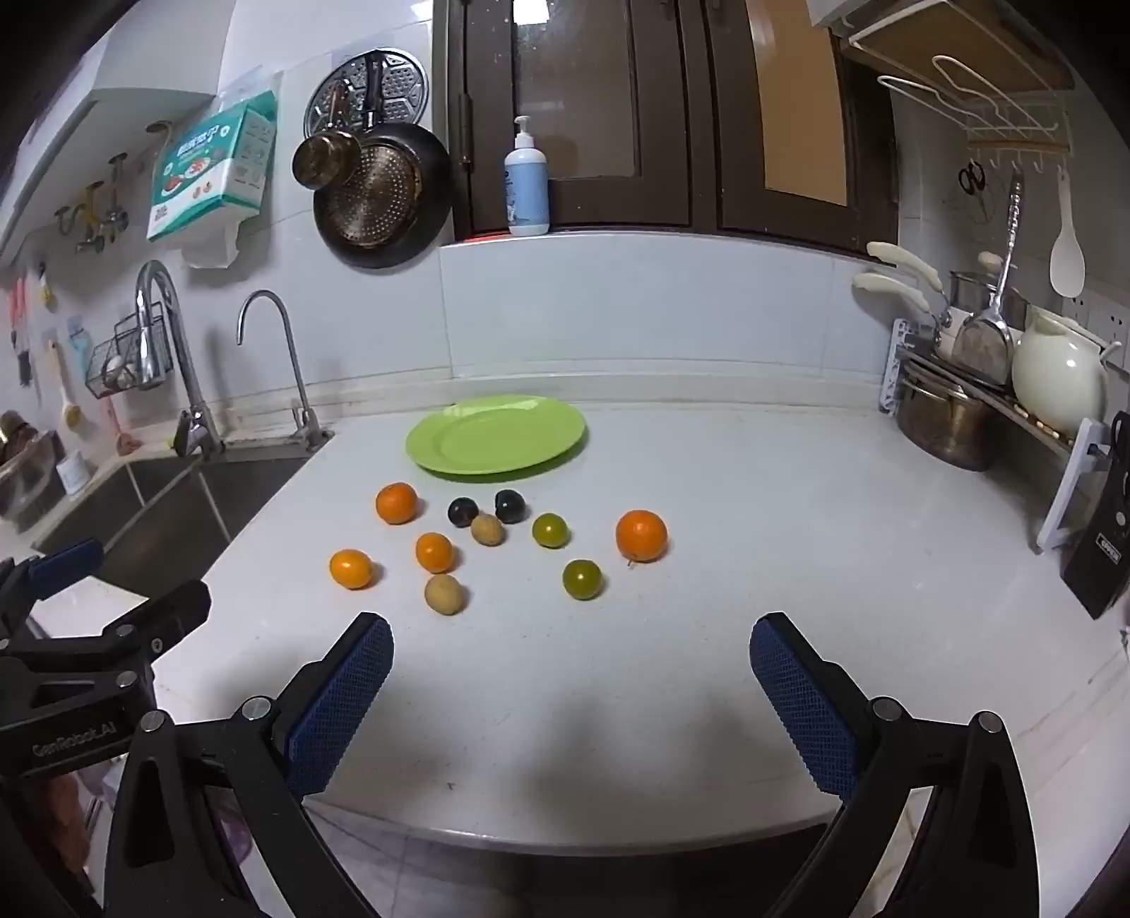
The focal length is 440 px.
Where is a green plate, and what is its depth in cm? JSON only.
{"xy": [492, 435], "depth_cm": 53.3}
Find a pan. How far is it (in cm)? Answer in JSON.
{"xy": [390, 212], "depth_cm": 45.9}
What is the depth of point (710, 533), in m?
0.361
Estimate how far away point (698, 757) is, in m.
0.193
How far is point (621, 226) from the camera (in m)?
0.564
